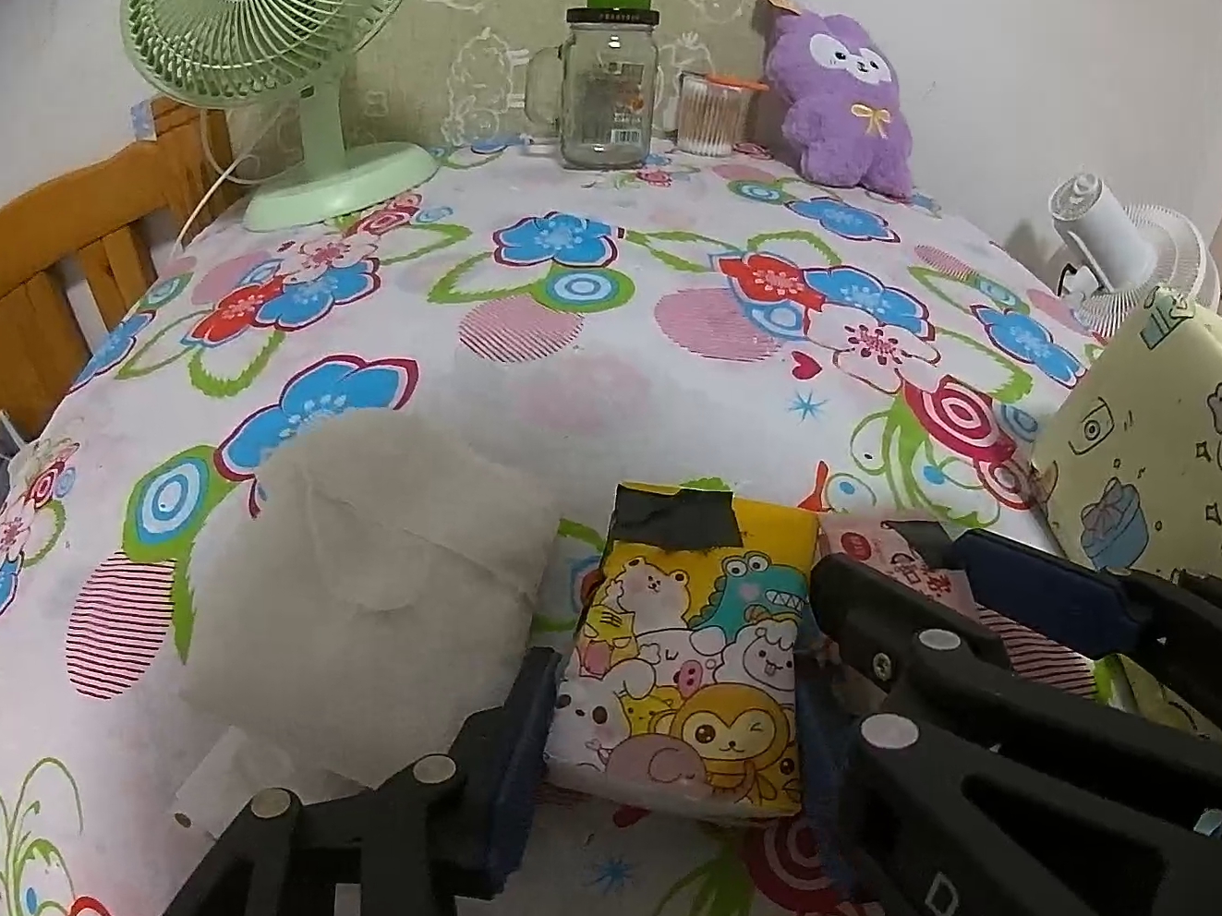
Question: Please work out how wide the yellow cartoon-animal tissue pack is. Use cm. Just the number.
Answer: 4.5

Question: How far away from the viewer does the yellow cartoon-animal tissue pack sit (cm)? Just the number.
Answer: 11.3

